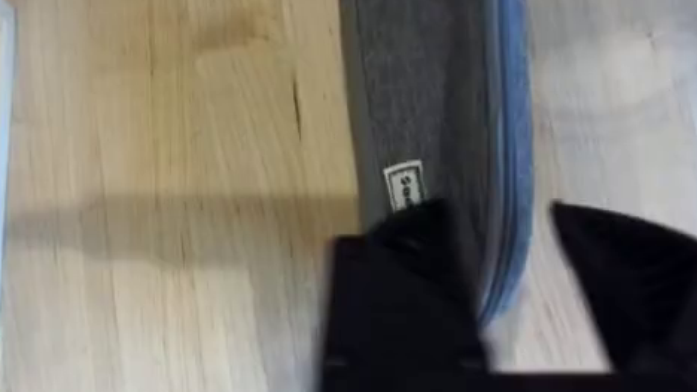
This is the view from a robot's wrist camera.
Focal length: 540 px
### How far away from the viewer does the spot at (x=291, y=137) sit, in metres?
0.273 metres.

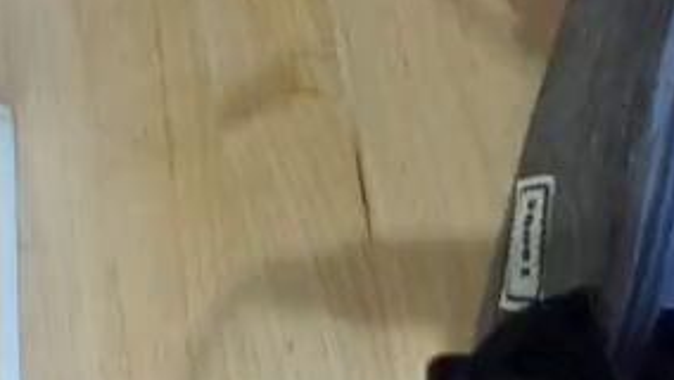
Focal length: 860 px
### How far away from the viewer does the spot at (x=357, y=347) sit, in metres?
0.286 metres.

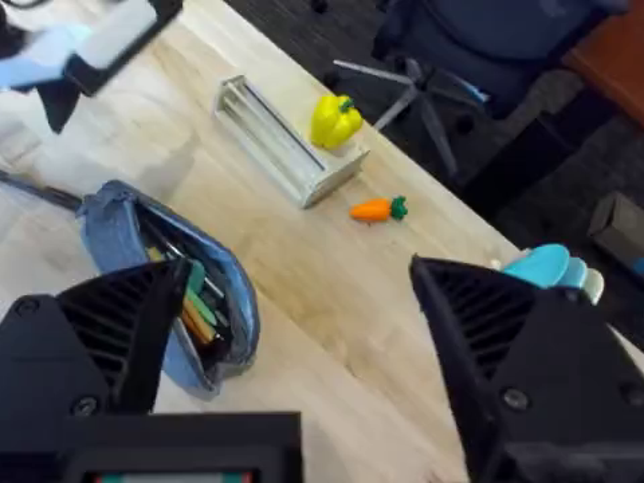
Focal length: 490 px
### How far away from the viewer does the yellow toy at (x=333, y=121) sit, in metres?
0.574 metres.

